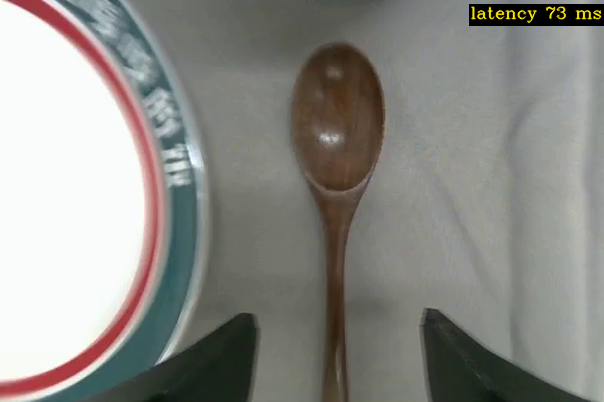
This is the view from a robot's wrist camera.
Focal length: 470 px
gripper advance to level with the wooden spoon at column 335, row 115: 6.5 cm
